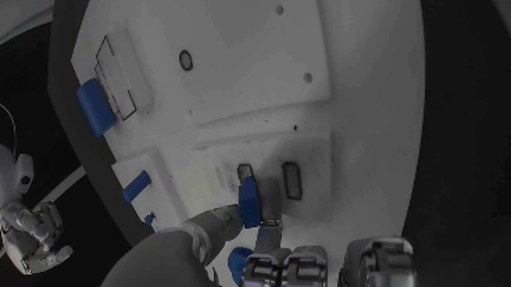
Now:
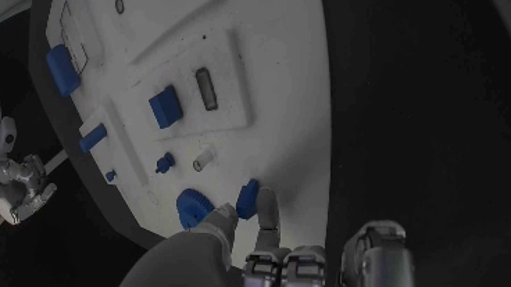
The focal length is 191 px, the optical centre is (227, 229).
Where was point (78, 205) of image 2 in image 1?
[96, 223]
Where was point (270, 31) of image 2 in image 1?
[368, 145]
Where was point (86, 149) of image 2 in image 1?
[128, 200]
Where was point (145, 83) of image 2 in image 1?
[212, 152]
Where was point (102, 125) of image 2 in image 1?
[145, 173]
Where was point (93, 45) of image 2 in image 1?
[142, 92]
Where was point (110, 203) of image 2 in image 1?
[138, 233]
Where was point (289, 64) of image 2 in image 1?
[379, 178]
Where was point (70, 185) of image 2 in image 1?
[88, 202]
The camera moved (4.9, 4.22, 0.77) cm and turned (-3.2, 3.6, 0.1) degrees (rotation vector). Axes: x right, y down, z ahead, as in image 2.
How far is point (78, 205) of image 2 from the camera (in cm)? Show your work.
Match in image 1: (96, 223)
Lens distortion: too large to triangulate
Depth: about 124.5 cm
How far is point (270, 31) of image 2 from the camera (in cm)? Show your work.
Match in image 1: (368, 145)
Lens distortion: too large to triangulate
Depth: about 7.8 cm
